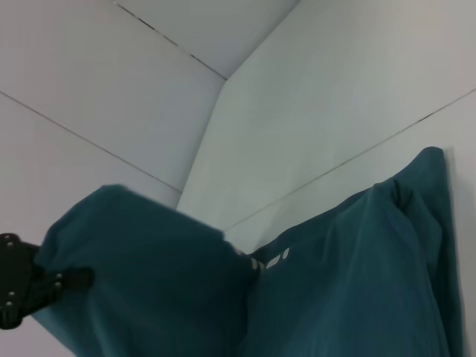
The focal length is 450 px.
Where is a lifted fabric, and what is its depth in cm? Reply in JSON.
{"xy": [149, 282], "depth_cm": 45.3}
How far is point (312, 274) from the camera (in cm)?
43.9
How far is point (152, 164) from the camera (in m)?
1.087
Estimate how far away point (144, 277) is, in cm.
45.2
